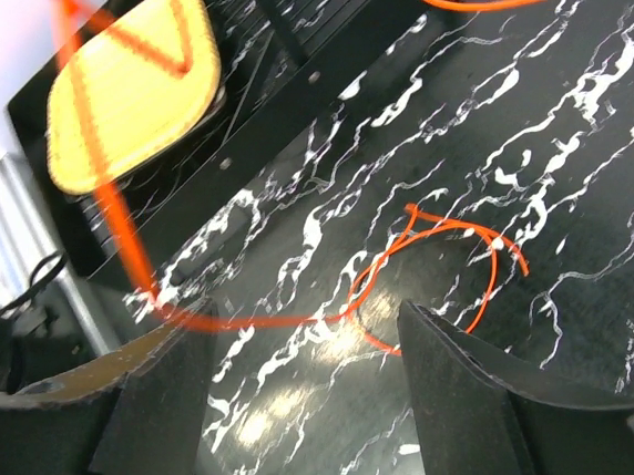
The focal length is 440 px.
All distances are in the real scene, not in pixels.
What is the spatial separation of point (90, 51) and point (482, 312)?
47.0 centimetres

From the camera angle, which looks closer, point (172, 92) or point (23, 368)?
point (23, 368)

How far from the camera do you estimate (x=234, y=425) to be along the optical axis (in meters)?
0.333

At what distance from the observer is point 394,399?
298 mm

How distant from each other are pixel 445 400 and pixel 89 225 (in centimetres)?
41.5

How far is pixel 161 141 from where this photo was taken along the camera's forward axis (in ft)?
1.216

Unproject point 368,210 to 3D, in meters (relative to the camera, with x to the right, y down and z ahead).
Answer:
(0.041, -0.021, 0.346)

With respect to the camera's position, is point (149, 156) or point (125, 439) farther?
point (149, 156)

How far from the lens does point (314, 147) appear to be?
38.2 centimetres

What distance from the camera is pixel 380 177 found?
0.351 metres

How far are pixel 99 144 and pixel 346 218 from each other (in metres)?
0.249

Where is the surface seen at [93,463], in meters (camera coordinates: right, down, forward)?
(-0.034, 0.034, 0.063)

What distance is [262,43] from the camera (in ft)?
1.446

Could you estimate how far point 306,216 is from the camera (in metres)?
0.365

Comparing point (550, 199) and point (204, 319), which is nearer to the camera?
point (204, 319)

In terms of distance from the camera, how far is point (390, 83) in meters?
0.374

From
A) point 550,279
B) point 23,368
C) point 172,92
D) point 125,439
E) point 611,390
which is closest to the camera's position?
point 125,439

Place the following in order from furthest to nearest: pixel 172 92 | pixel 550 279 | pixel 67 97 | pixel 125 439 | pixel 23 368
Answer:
pixel 67 97
pixel 172 92
pixel 23 368
pixel 550 279
pixel 125 439

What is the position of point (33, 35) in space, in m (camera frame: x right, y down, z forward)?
(-0.308, -0.219, 0.471)

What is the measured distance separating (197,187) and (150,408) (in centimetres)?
27.0

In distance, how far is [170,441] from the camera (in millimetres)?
97

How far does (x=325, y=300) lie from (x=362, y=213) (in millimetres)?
76

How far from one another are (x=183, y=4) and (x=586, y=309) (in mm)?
433
